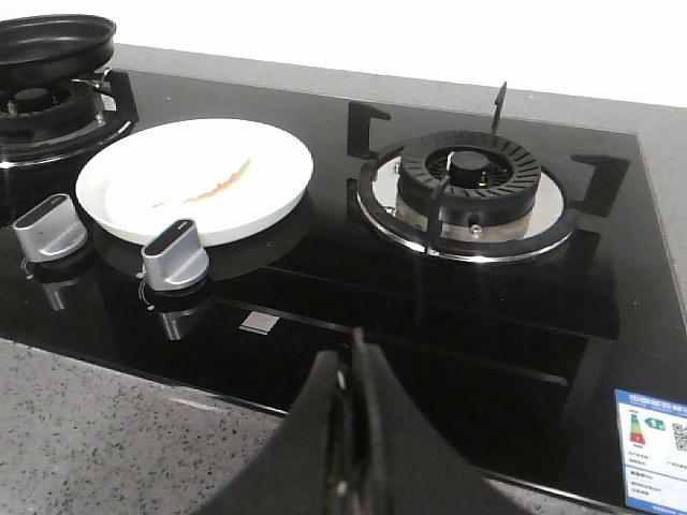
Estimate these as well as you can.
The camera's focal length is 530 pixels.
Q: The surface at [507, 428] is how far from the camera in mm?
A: 268 millimetres
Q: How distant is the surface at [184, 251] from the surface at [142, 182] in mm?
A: 142 millimetres
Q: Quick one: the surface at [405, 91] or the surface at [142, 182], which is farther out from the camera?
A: the surface at [405, 91]
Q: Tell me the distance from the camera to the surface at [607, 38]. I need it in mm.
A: 588 millimetres
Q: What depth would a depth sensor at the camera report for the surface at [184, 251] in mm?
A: 334 millimetres
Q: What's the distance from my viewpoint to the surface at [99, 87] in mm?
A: 501 millimetres
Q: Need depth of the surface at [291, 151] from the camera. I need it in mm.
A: 461 millimetres
